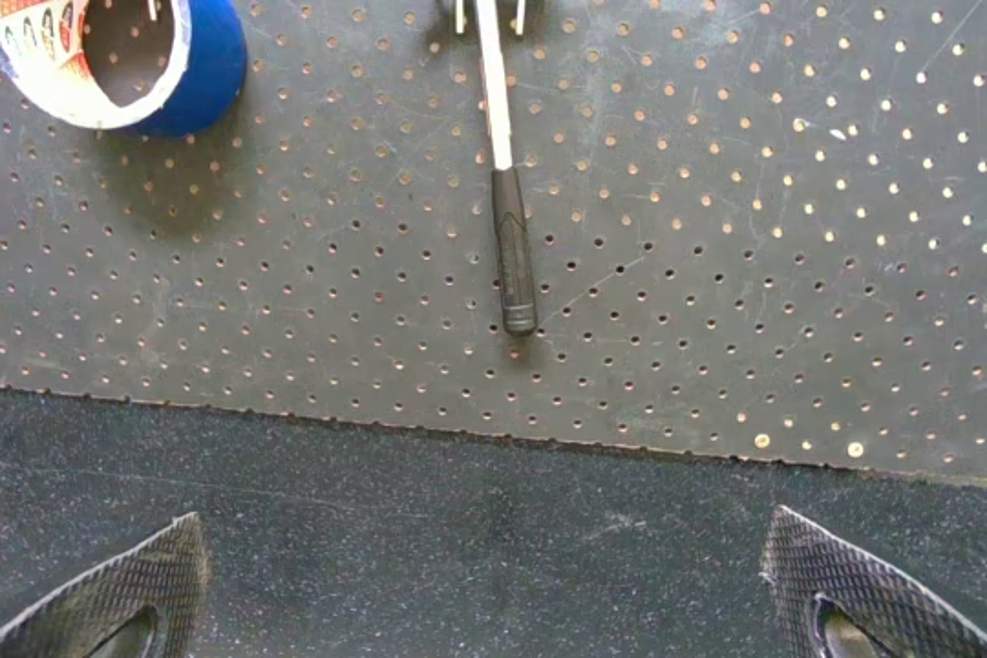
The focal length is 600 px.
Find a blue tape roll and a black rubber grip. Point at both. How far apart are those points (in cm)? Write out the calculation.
Blue tape roll: pixel (37, 42), depth ≈ 26.9 cm
Black rubber grip: pixel (520, 313), depth ≈ 31.8 cm
Gap in the image plane ≈ 25.2 cm
Depth gap = 31.8 - 26.9 = 4.9 cm
Total distance = √(gap in the image plane² + depth gap²) = √(25.2² + 4.9²) = 25.7 cm
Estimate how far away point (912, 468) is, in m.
0.332
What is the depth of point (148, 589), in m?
0.080
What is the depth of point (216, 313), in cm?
34.3
